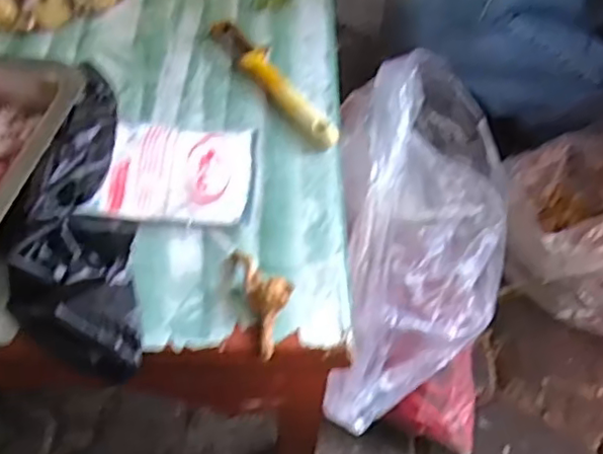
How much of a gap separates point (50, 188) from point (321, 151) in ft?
0.650

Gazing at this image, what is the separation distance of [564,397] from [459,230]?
9.23 inches

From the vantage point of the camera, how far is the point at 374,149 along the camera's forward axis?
0.526m

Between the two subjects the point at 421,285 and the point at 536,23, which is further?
the point at 536,23

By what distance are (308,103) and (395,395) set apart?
0.301m

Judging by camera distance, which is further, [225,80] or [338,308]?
[225,80]

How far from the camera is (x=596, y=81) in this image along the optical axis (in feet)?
2.866

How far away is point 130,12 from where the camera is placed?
1.909 feet

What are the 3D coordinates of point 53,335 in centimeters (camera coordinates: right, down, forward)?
(-14.7, 6.4, 37.4)

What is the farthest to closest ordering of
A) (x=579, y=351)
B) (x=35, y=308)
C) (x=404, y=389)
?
(x=579, y=351) → (x=404, y=389) → (x=35, y=308)

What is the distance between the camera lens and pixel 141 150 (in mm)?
448

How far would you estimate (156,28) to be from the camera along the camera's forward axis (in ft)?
1.870

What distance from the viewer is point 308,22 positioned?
58.4 cm

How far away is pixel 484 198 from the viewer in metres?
0.713

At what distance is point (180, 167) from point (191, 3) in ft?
0.748

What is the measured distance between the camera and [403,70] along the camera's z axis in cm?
56.0

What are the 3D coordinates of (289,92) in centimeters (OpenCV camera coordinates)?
(-0.9, -10.8, 50.9)

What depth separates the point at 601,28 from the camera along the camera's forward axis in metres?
0.864

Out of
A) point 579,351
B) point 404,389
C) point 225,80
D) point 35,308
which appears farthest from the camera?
point 579,351

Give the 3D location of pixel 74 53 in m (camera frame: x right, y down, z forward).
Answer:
(-0.194, -0.148, 0.540)

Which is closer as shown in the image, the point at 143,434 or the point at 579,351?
the point at 143,434

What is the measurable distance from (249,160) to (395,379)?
0.275 m

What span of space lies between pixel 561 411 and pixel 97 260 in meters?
0.567
